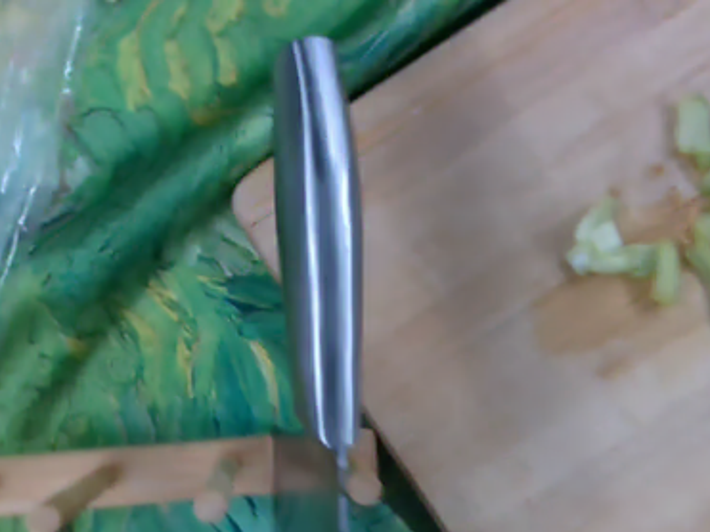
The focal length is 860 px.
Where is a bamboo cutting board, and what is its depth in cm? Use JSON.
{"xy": [643, 460], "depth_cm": 32.7}
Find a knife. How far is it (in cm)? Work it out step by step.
Position in the image: (316, 152)
Edges: (288, 320), (361, 320)
Apparent span = 361 - 288 = 73 px
Physical span: about 2.1 cm
Distance = focal length * physical span / apparent span = 860 * 2.1 / 73 = 24.7 cm
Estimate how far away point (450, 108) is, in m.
0.318
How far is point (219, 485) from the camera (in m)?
0.253
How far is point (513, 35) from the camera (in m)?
0.318
